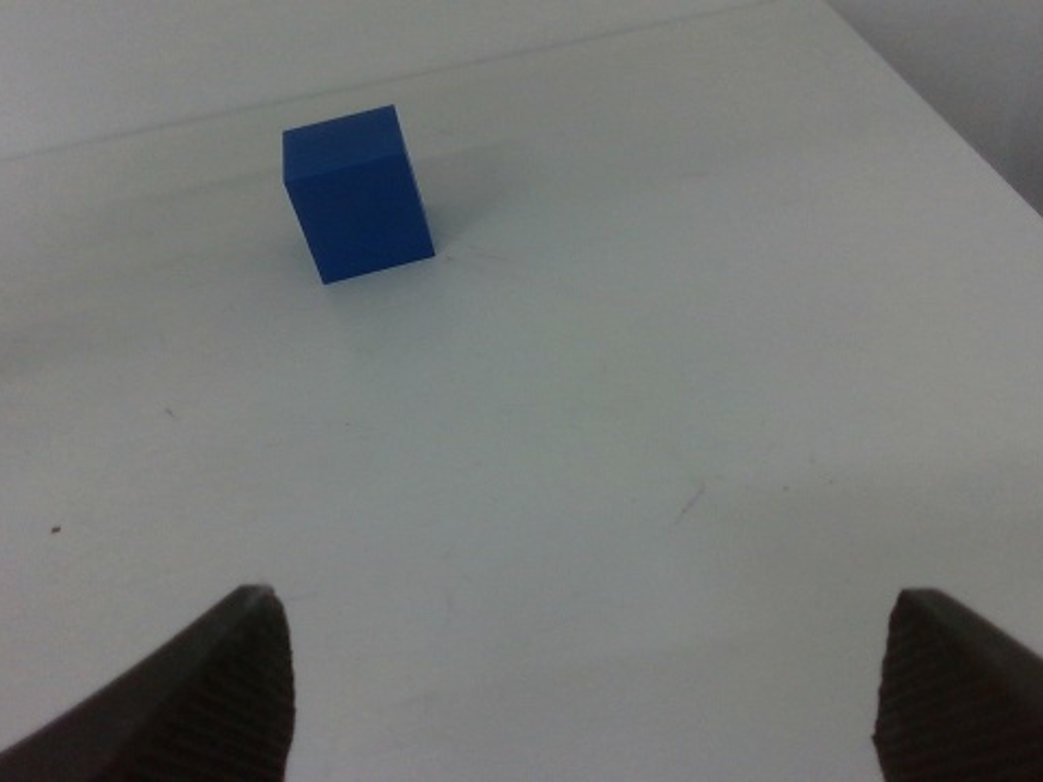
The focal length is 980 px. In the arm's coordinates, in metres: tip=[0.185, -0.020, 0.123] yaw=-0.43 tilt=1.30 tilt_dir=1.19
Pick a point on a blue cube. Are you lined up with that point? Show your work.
Blue cube: pixel (357, 192)
Spot straight below the gripper: below the image
Error right in the image ≈ -0.092 m
Error up in the image ≈ 0.306 m
Image right, in the arm's axes = (cos(yaw), sin(yaw)) = (cos(-0.43), sin(-0.43)) = (0.909, -0.417)
Image up, in the arm's axes = (-sin(yaw), cos(yaw)) = (0.417, 0.909)
Move = error right × image right + error up × image up = -0.092 × (0.909, -0.417) + 0.306 × (0.417, 0.909) = (0.044, 0.317) m
Target = tip + move = (0.185, -0.020) + (0.044, 0.317) = (0.229, 0.297) m
Distance to move = √(0.044² + 0.317²) = 0.320 m
Lined up (within 0.02 m)? 0.320 ≥ 0.02, so no
